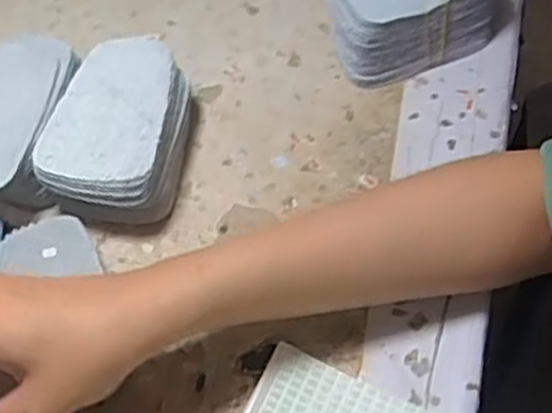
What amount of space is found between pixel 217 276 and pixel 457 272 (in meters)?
0.124

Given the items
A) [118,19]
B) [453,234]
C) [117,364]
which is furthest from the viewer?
[118,19]

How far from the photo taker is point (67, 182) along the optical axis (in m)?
0.442

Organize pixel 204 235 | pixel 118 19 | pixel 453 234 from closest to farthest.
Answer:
pixel 453 234 < pixel 204 235 < pixel 118 19

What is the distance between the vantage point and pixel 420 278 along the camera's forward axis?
39.5 cm

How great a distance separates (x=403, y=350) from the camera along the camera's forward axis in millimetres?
422

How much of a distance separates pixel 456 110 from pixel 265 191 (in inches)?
5.21

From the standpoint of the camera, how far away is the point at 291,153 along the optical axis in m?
0.497

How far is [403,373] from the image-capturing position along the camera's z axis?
0.416 metres

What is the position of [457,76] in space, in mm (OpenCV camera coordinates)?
(118, -84, 512)

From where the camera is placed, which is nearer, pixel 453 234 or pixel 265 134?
pixel 453 234

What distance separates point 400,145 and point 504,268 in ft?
0.387

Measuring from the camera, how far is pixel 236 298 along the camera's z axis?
364mm

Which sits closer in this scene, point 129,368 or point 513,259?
point 129,368

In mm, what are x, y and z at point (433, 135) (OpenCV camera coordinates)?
(98, -44, 491)

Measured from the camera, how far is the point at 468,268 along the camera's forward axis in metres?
0.399

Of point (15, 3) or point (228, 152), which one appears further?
point (15, 3)

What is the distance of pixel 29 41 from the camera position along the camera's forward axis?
0.485 m

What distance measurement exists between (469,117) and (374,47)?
0.246 feet

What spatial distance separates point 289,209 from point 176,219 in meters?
0.068

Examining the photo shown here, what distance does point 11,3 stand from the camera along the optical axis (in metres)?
0.594

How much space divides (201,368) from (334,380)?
7.2 cm

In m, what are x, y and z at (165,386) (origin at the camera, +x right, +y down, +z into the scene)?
(-0.058, 0.095, 0.426)
